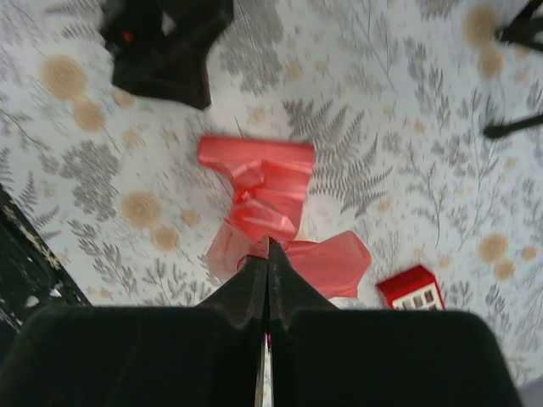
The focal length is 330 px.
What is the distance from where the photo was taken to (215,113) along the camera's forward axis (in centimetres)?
34.3

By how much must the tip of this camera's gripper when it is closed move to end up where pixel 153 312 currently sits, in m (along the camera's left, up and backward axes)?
(0.011, 0.008, 0.115)

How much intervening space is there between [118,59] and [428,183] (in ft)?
1.119

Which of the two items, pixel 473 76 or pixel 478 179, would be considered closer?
pixel 473 76

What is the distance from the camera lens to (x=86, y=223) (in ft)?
1.176

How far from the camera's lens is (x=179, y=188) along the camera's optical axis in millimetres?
360

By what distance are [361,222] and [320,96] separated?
153 millimetres

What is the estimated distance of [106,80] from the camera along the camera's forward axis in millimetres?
323

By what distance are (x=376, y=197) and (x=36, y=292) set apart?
0.406 meters

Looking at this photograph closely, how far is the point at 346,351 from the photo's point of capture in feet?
0.102

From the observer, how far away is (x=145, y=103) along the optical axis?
33.3cm

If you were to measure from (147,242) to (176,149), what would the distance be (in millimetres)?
110

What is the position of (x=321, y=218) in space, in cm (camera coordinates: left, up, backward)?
(-5.7, -1.3, -38.7)

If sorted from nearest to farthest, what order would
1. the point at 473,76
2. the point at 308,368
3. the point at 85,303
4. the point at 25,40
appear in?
the point at 308,368, the point at 25,40, the point at 473,76, the point at 85,303

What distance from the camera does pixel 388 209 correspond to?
39.3cm

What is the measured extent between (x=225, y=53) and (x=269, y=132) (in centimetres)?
8.9

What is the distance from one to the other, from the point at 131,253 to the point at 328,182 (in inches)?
9.27

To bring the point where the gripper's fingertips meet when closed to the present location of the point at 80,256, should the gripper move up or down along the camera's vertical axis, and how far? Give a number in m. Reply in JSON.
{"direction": "down", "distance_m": 0.036}

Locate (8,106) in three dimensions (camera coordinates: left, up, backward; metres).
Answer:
(0.255, 0.098, -0.320)

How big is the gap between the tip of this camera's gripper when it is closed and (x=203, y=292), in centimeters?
27.2

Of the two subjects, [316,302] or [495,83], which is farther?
[495,83]

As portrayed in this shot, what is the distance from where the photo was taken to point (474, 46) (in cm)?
35.4

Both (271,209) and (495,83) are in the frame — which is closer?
(271,209)

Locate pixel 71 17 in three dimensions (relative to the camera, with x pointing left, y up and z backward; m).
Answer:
(0.186, 0.176, -0.306)

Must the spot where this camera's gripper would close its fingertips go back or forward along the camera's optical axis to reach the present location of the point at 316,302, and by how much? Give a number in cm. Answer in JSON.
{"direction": "back", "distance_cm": 6.7}

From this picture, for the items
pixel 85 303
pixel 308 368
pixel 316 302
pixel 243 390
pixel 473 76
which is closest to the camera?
pixel 308 368

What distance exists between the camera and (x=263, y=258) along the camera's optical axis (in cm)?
12.1
